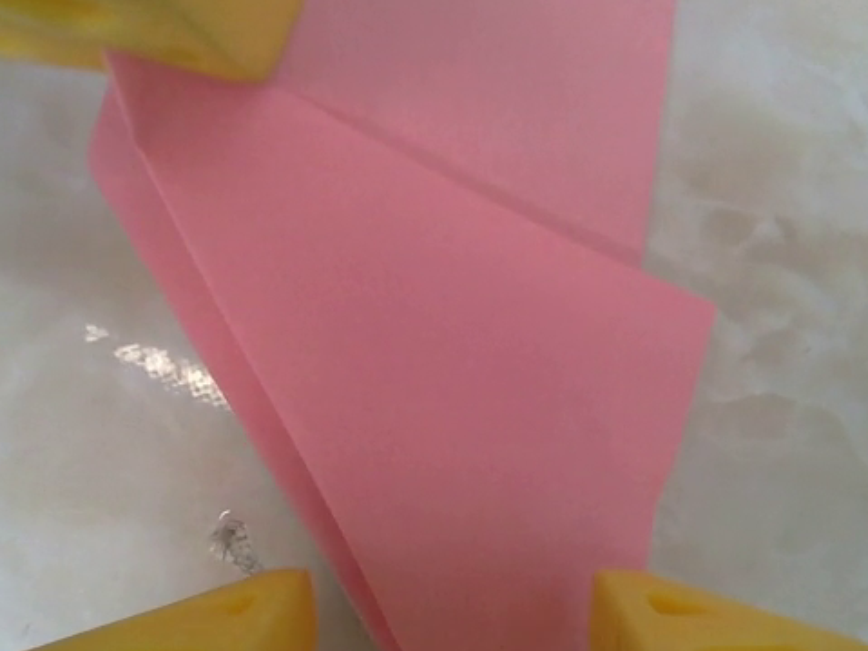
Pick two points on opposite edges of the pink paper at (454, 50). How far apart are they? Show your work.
Real size ~ 6.7 cm
Edge pixels: (296, 30), (663, 77)
Size in pixels = sqrt((663 - 296)**2 + (77 - 30)**2) = 370 px
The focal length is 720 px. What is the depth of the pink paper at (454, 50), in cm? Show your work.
Distance from the camera = focal length * real size / size in pixels = 720 * 6.7 / 370 = 13.0 cm
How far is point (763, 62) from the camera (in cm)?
13.7
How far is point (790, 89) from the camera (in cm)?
13.7
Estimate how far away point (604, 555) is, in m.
0.12
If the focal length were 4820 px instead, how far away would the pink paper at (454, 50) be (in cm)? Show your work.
Distance from the camera = focal length * real size / size in pixels = 4820 * 6.7 / 370 = 87.3 cm
